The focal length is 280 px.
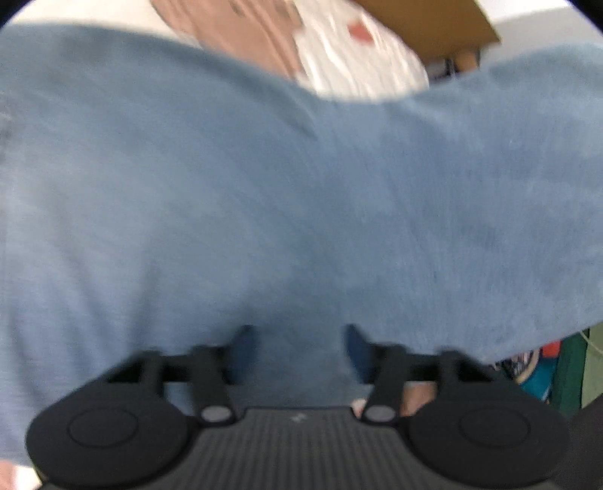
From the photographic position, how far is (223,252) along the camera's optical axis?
14.8 centimetres

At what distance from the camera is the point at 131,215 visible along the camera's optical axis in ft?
0.410

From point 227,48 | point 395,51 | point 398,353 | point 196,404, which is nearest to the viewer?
point 196,404

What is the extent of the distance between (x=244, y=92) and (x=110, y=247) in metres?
0.131

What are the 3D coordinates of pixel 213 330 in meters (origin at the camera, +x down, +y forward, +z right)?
(0.037, 0.136, -0.044)

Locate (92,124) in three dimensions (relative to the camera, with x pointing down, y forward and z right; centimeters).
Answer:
(-7.8, 11.0, -11.7)

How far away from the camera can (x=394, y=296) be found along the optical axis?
0.555 ft

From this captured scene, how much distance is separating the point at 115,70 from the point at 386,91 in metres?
0.361

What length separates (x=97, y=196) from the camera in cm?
11.4

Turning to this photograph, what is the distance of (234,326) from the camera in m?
0.141

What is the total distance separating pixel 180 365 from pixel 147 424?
1.39 inches

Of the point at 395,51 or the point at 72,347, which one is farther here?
the point at 395,51

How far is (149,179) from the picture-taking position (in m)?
0.132

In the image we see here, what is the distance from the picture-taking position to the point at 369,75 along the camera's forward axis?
321 millimetres

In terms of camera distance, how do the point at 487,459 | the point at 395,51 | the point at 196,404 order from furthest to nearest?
1. the point at 395,51
2. the point at 196,404
3. the point at 487,459

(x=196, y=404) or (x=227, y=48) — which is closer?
(x=196, y=404)

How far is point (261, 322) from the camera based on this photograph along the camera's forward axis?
148mm

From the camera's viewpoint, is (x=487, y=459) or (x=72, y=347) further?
(x=72, y=347)

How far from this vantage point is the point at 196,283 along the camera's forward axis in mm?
138

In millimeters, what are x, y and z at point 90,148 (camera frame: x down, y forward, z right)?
(-62, 111, -115)

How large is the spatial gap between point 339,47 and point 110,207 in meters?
0.345

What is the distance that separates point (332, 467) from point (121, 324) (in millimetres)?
121

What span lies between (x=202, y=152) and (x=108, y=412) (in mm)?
145
